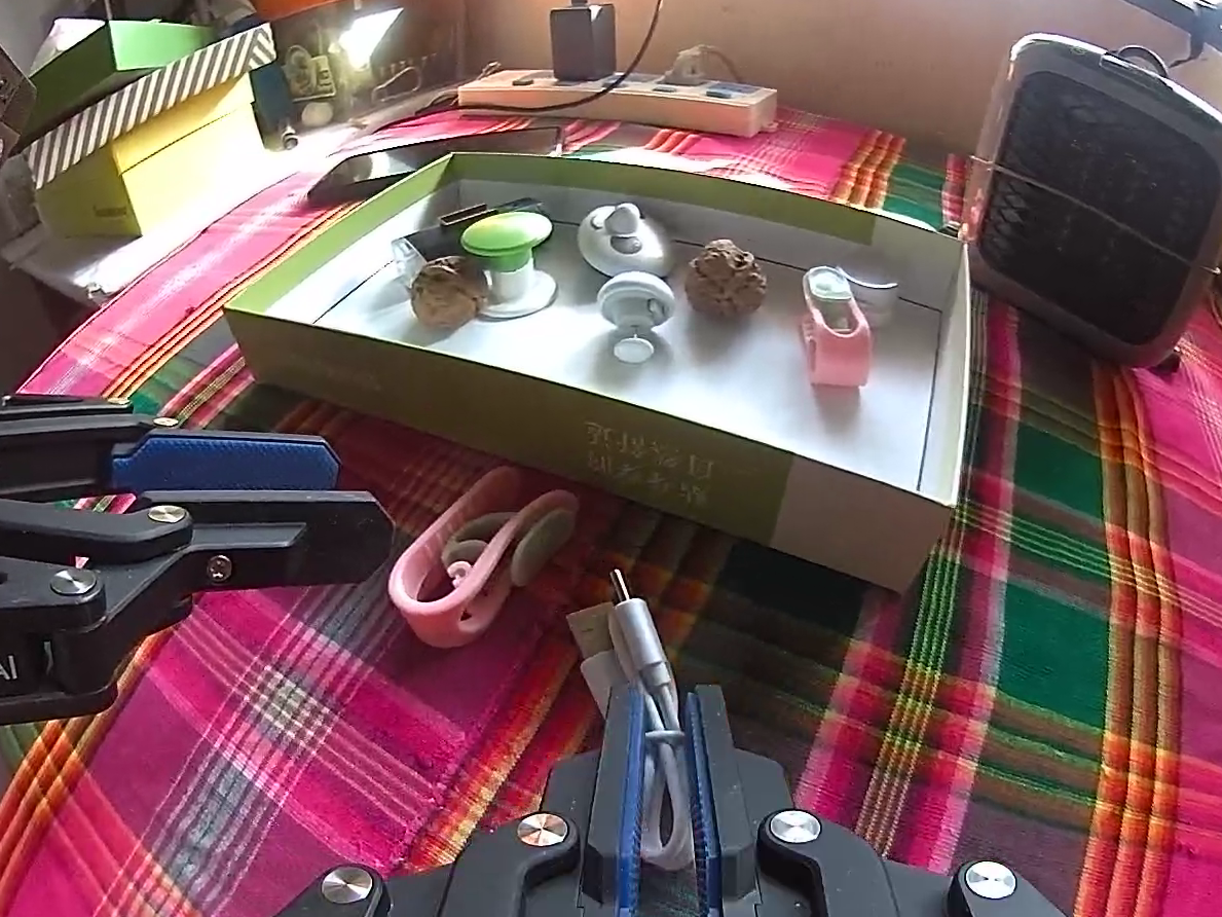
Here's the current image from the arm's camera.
**Question:** Tapping the phone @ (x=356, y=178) on its right side as the camera sees it: will that move the phone away from the power strip? Answer in JSON.
**Answer:** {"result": "yes"}

**Question:** With equal real widths, which would appear wider in the image: the pink clip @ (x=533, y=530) or the power strip? Answer in JSON.
**Answer:** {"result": "the pink clip"}

**Question:** Going left to right through the image, is the power strip the first of the power strip and the phone you would count? Answer in JSON.
**Answer:** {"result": "no"}

**Question:** If you swept your gaze across the photo from one side edge to the other, which edge, left or right, should you start from to reach the plaid cloth @ (x=1133, y=689) as early as possible? Answer in JSON.
**Answer:** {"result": "right"}

